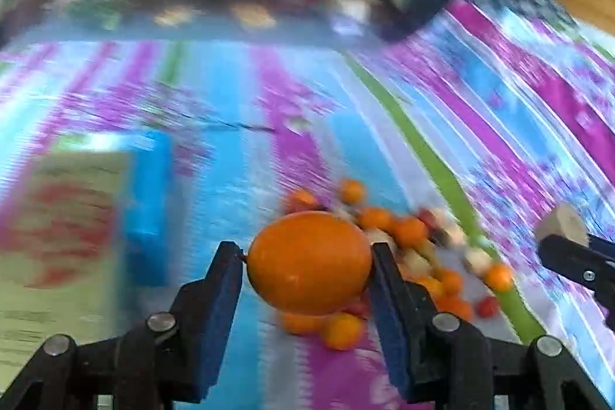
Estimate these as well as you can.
The orange fruit at pixel (x=308, y=261) has a width of 3.8 cm.
From where the picture was taken, the orange fruit at pixel (x=308, y=261) is about 10.0 cm away.
